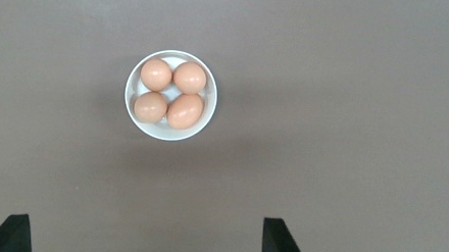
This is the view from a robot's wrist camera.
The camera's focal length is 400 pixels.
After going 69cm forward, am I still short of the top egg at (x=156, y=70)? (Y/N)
N.
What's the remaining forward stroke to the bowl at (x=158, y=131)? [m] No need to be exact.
Around 0.36m to go.
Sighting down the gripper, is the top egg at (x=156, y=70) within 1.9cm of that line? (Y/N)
N.
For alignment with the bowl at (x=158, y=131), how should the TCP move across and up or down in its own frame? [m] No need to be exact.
The in-plane displacement from the gripper axis to the bowl at (x=158, y=131) amounts to 0.01m to the left and 0.05m down.
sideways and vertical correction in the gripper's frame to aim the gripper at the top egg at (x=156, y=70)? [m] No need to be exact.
It's 0.01m to the left and 0.03m up in the gripper's frame.
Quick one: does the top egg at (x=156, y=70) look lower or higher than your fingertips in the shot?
The top egg at (x=156, y=70) is higher in the shot.
